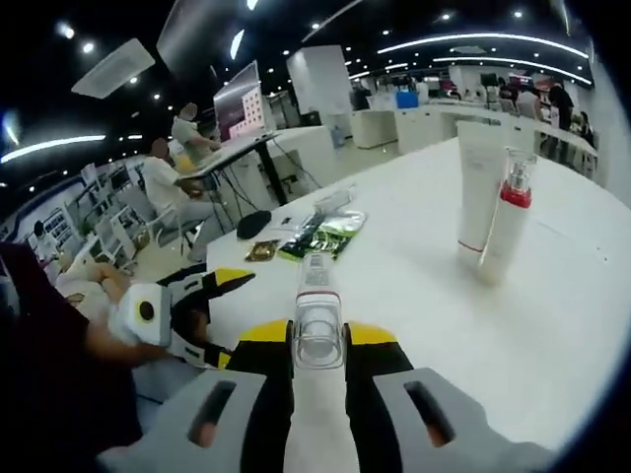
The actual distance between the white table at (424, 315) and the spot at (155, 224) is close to 1.752 m.
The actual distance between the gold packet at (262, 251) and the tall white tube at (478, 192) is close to 0.364 m.
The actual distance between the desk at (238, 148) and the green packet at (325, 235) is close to 0.345 m.
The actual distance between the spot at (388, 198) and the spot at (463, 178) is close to 0.258 m.
